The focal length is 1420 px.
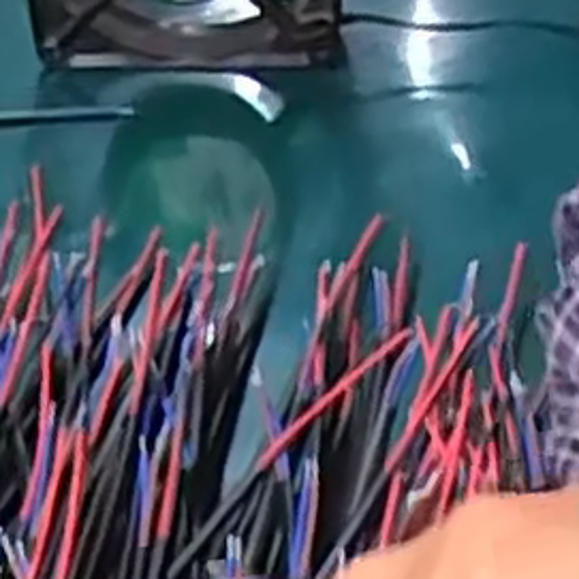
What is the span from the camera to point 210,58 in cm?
56.6

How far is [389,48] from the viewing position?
1.831 ft

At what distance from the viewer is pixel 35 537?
1.038 ft

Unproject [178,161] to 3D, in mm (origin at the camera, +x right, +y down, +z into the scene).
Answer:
(-45, -52, 584)

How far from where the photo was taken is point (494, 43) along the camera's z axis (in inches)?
21.94

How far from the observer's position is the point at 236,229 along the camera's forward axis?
0.62 meters

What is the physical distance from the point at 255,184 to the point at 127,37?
83mm

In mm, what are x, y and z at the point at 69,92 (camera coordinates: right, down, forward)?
(-85, -76, 556)

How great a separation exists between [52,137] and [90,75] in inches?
1.73

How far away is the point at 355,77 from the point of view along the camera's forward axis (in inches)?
22.09

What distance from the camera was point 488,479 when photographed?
12.98 inches

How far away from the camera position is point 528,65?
562 millimetres

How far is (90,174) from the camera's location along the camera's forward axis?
0.52 metres

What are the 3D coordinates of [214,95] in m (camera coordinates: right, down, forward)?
(-0.029, -0.077, 0.566)

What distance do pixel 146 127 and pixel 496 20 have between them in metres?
0.14
